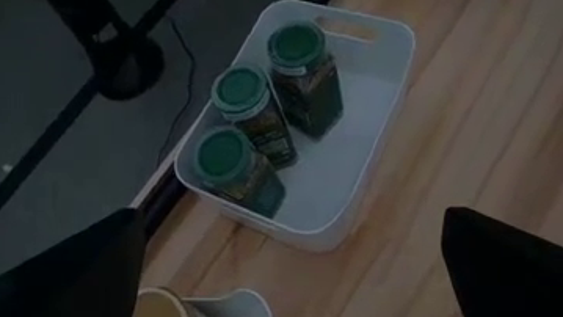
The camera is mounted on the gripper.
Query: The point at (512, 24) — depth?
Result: 489 millimetres.
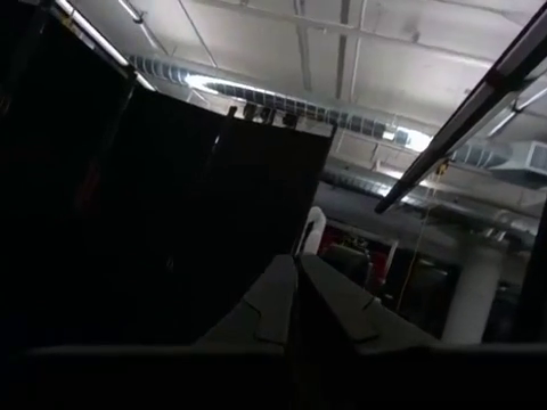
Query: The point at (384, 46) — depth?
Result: 2459 millimetres.
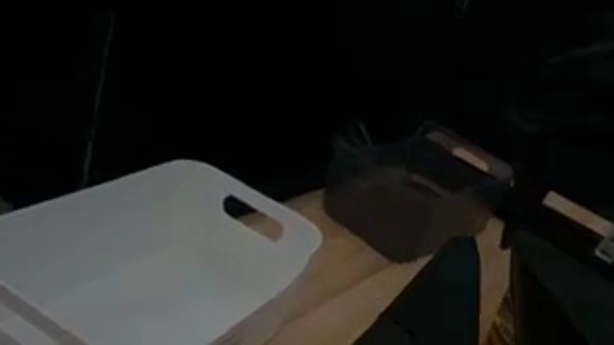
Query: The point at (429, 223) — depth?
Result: 611 millimetres.
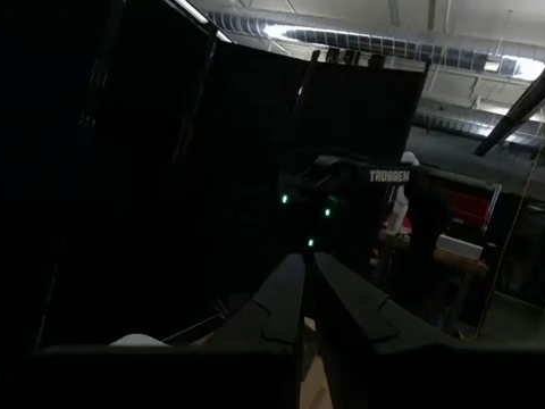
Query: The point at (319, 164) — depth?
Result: 602 millimetres.
